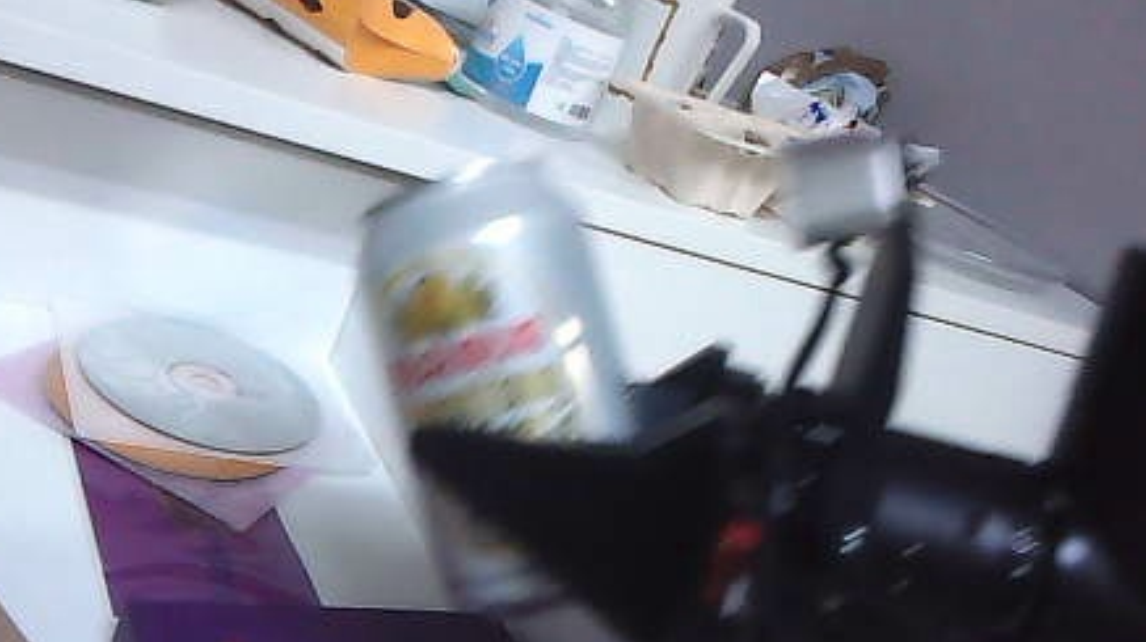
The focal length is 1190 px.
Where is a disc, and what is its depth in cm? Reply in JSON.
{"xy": [208, 389], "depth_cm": 57.7}
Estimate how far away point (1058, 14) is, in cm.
100.3
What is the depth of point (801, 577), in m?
0.27
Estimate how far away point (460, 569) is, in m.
0.30
